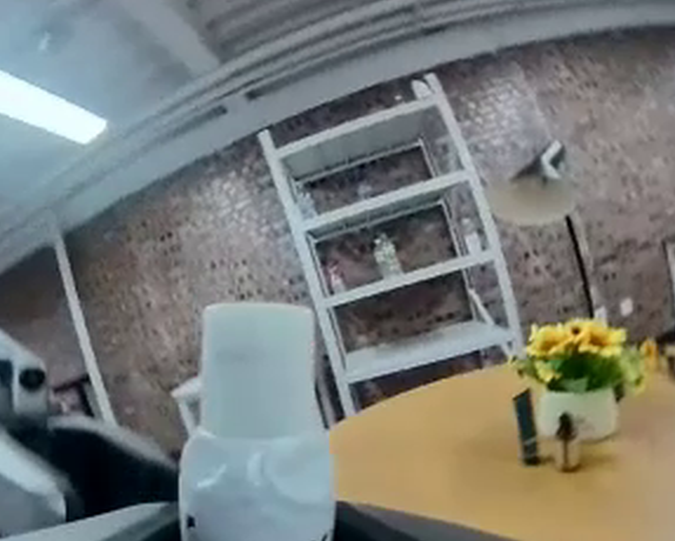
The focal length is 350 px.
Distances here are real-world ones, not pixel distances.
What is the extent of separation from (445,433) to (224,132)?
2.671 m

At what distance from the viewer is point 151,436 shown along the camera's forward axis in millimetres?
2631

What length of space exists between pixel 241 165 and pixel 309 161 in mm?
720

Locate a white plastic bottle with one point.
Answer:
(255,539)

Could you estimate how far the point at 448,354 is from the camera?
1.841 meters

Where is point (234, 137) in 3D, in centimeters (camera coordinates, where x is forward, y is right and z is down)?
(263.8, -76.7, -104.8)

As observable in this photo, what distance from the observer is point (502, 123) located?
8.151 ft

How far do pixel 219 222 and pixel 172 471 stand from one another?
2682mm

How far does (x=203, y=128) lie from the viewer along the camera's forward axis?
8.743ft

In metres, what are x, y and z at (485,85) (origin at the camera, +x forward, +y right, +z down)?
(2.506, 1.106, -1.356)

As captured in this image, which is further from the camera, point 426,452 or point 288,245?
point 288,245

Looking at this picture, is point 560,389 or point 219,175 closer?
point 560,389

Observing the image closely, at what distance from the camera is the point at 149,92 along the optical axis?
248.8cm

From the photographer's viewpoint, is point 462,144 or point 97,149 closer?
point 462,144

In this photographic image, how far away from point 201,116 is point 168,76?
40.7 cm

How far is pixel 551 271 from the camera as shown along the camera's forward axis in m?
2.409

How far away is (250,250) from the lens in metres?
2.612

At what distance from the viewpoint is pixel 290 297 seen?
2569 millimetres
